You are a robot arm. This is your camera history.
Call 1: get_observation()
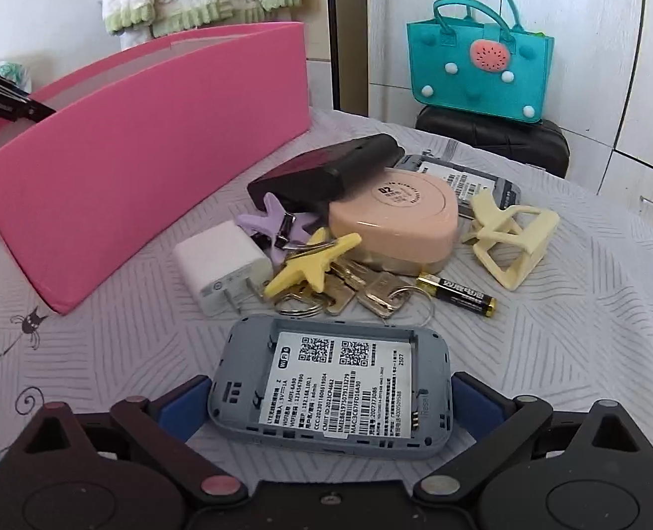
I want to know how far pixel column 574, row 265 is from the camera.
0.209 m from the camera.
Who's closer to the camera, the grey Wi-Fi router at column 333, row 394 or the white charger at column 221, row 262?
Looks like the grey Wi-Fi router.
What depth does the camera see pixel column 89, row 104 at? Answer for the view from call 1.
0.148 m.
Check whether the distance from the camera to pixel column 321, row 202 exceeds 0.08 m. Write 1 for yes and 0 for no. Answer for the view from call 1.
1
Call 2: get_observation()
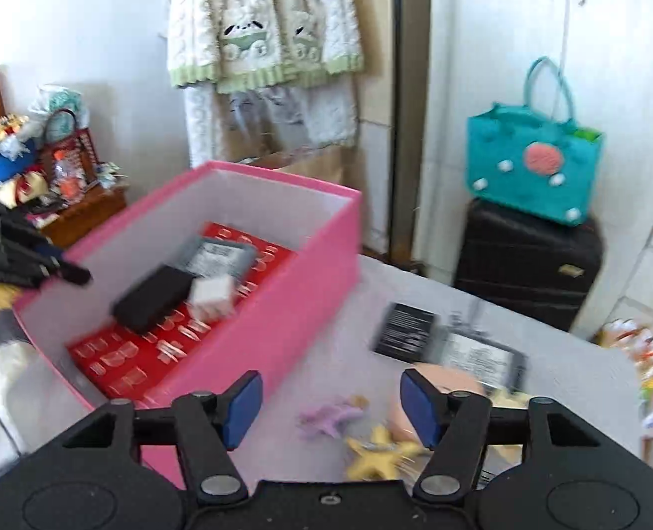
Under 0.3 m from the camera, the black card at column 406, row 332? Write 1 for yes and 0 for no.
0
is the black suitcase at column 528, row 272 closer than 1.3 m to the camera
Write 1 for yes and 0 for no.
1
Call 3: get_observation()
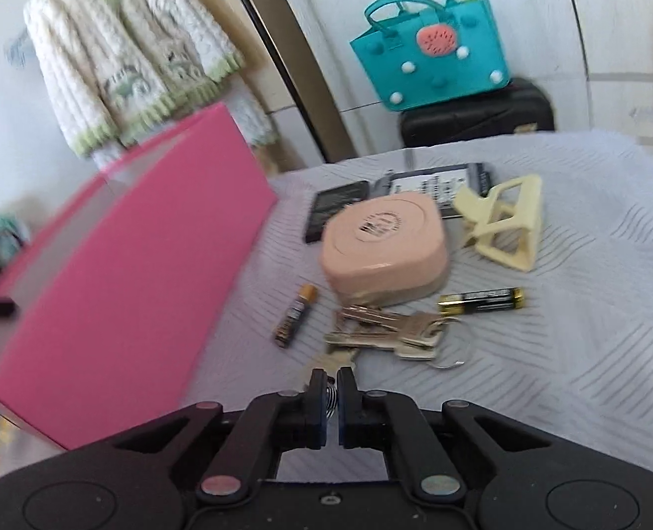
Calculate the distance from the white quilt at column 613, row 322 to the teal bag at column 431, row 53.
They're about 0.707 m apart.
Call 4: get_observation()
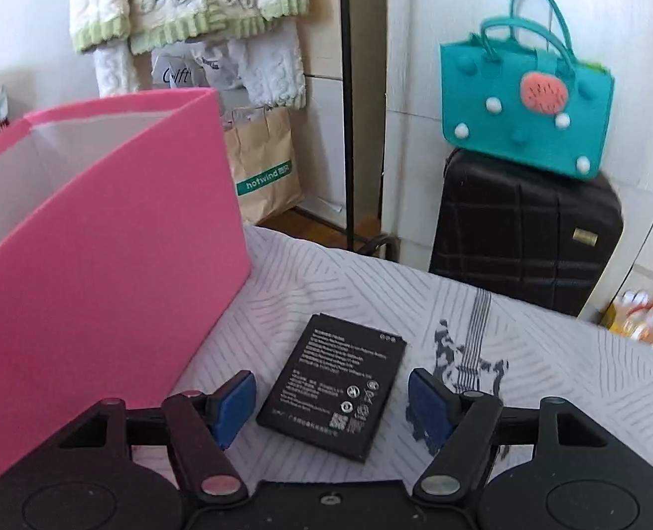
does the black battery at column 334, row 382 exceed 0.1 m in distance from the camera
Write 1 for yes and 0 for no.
1
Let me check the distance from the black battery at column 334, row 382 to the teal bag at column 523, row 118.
Roughly 0.591 m in a straight line.
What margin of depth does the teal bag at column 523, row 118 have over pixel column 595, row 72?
The gap is 0.120 m.
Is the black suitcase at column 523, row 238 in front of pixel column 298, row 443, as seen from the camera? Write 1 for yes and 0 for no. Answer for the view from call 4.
0
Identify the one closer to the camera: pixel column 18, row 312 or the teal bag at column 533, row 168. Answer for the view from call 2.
Going with pixel column 18, row 312.
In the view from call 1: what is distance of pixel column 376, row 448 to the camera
Somewhere near 0.107 m.
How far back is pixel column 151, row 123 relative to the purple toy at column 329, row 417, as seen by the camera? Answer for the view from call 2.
Pixel column 151, row 123 is farther by 1.081 m.
